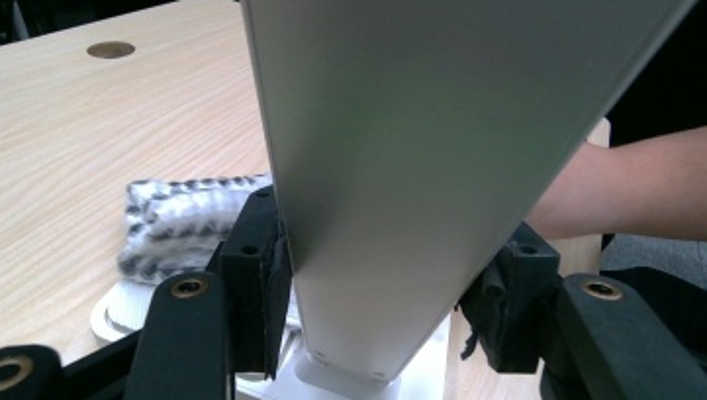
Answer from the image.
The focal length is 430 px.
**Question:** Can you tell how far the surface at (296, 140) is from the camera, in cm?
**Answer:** About 6.5 cm from the camera.

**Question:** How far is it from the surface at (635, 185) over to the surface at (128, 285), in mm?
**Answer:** Around 286 mm.

